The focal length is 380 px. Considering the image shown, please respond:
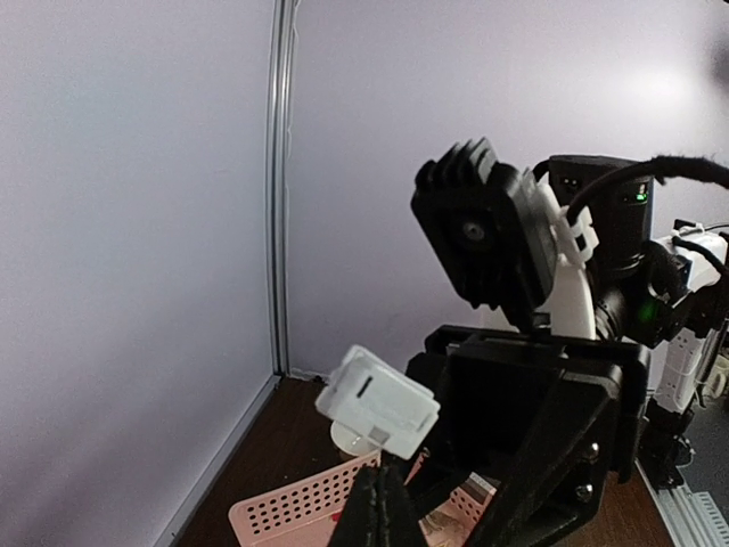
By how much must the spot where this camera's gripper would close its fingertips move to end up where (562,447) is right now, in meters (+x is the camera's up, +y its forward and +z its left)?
(0.005, 0.004, -0.054)

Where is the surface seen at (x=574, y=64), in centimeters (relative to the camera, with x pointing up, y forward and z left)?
(40.3, 55.5, -36.4)

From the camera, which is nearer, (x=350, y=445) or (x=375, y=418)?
(x=375, y=418)

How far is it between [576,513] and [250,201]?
65.9 cm

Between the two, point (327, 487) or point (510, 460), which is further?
point (327, 487)

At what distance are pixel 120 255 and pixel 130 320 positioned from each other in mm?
75

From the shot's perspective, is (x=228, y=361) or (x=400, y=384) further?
(x=228, y=361)

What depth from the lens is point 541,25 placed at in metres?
0.543

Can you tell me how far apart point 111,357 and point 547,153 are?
2.393 ft

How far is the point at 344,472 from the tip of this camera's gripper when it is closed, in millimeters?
415

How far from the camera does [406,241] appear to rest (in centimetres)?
72.0

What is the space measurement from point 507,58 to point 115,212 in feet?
2.145

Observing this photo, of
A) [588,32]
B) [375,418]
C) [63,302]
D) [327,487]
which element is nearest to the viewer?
[375,418]

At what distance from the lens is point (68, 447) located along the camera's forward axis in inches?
10.65

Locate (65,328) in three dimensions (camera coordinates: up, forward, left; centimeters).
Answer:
(-4.1, 27.8, 29.0)

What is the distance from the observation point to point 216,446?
571mm

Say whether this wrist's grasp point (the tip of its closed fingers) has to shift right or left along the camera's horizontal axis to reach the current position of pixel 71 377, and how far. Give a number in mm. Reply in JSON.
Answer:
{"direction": "left", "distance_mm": 294}

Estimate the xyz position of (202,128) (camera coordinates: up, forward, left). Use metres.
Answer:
(0.221, 0.472, 0.243)

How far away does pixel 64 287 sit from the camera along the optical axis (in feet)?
0.904

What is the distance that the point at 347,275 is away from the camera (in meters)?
0.763

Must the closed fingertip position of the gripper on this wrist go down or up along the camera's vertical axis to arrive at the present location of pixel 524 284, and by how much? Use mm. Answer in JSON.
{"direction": "up", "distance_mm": 53}

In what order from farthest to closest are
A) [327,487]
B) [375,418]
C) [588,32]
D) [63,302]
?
[588,32] → [327,487] → [63,302] → [375,418]

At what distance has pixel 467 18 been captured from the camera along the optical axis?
56.6cm

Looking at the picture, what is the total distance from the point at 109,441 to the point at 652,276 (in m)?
0.515

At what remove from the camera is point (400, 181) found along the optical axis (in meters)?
0.686

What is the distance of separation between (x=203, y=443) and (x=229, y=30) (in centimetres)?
64.9

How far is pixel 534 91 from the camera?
0.588 meters
